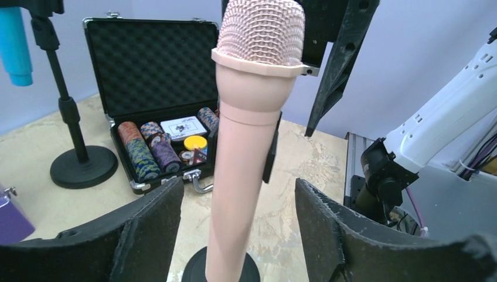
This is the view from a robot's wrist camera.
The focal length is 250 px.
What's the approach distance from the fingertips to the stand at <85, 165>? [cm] About 19.7 centimeters
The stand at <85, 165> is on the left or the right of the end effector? Left
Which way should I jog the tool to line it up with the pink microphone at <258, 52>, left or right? Right
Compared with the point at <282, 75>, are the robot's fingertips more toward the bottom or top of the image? Bottom
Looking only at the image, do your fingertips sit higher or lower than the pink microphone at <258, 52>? Lower
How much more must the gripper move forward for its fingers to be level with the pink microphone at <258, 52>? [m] About 0.032 meters
